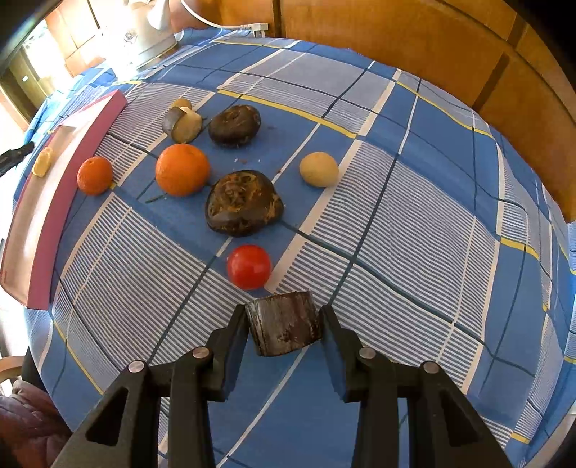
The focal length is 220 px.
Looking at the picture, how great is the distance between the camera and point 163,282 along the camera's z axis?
0.443 feet

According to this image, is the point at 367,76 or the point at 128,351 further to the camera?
the point at 367,76

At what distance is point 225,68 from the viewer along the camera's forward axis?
8.48 inches

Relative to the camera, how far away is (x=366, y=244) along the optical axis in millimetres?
141

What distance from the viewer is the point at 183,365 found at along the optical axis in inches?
2.62

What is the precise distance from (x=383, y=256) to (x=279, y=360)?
0.095 metres

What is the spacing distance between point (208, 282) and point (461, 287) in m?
0.188

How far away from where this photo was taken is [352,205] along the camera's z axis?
0.492 ft

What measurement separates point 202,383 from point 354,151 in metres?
0.187

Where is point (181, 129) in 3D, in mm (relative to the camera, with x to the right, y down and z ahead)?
(-88, -106, 156)

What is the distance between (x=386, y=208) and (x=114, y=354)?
232 mm

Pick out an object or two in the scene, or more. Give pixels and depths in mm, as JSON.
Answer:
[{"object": "dark brown cylindrical chunk", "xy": [283, 322], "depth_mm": 98}, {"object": "worktop", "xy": [413, 201], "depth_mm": 152}, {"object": "red tomato", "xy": [248, 267], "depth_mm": 119}, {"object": "pale round fruit", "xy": [319, 169], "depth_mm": 143}]

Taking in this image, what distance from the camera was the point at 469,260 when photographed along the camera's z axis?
137 millimetres

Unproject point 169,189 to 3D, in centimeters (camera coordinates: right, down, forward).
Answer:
(-8.0, -4.3, 13.6)

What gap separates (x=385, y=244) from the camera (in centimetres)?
14.1

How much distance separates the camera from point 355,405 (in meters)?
0.108

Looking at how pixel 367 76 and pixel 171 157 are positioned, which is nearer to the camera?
pixel 171 157

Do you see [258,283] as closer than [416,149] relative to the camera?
Yes
